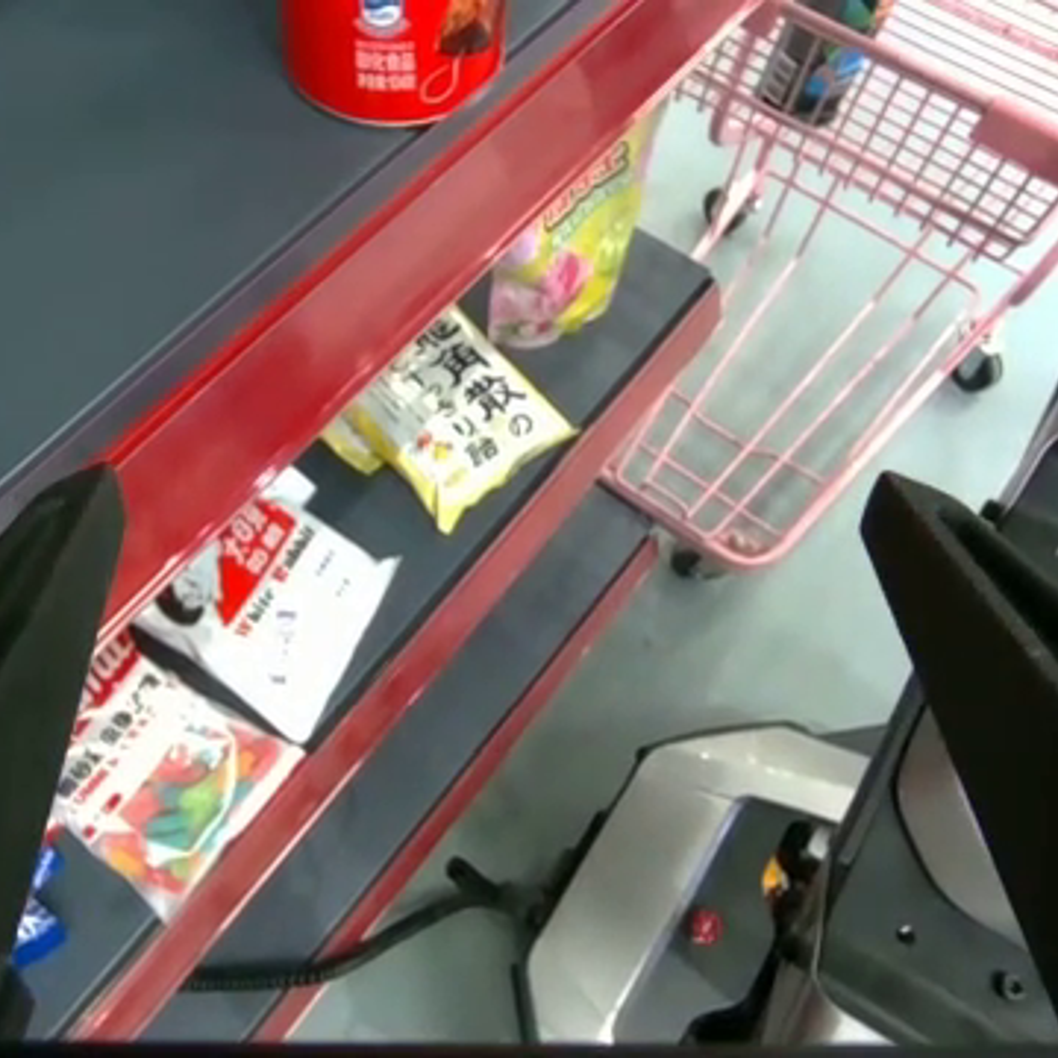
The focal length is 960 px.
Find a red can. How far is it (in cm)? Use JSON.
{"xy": [392, 60], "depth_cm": 25.4}
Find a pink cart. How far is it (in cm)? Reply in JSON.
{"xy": [941, 148], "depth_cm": 69.2}
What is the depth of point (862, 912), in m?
0.32
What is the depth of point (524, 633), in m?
1.10
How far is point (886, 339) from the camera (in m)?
1.36
